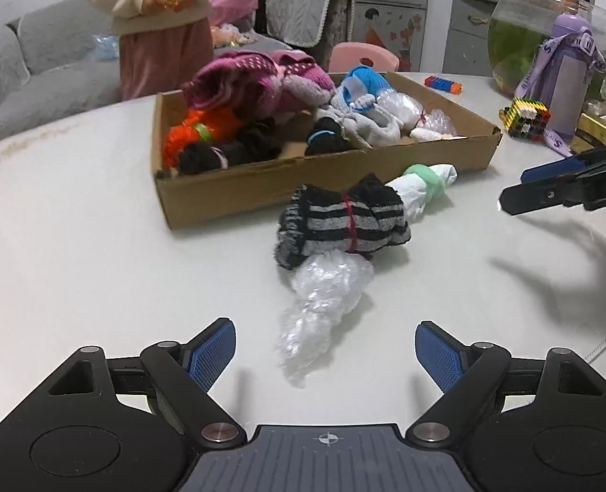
Question: Which is farther out, point 234,86 or point 548,272?
Answer: point 234,86

Question: Not the pixel distance, the real one: how far is point 283,188 from point 342,255 in inches?
Answer: 3.5

Question: What's the range from the camera to point 342,255 in inches?
Answer: 7.7

